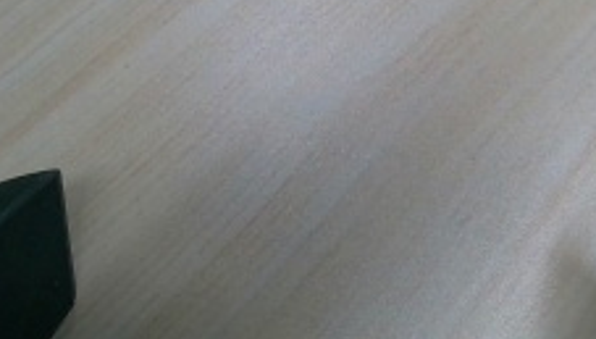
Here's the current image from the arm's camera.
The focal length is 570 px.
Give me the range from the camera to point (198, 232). Roughly 10.4 centimetres.
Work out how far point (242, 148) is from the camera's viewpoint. Roughly 11.1 centimetres.
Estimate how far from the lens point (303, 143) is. Roughly 11.1 centimetres.
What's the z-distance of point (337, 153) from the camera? Roughly 11.0 centimetres.
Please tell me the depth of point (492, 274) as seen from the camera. Roughly 10.0 centimetres.
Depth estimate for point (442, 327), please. Roughly 9.7 centimetres.
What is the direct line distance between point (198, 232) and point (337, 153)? Roughly 3.0 centimetres.
